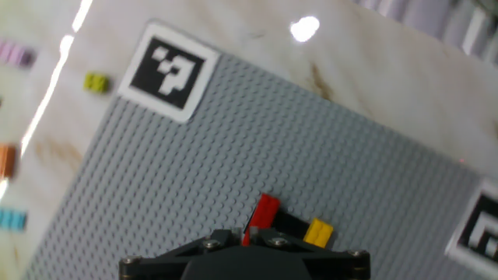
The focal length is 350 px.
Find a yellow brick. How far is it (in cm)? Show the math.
Location: (320, 230)
Endpoints: (308, 228), (328, 238)
Apparent span = √((328 − 308)² + (238 − 228)²) = 22 px
True span ≈ 1.8 cm
Distance = focal length × true span / apparent span = 350 × 1.8 / 22 = 28.6 cm
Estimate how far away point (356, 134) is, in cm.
30.5
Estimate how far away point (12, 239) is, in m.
0.302
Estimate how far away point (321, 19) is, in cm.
30.9
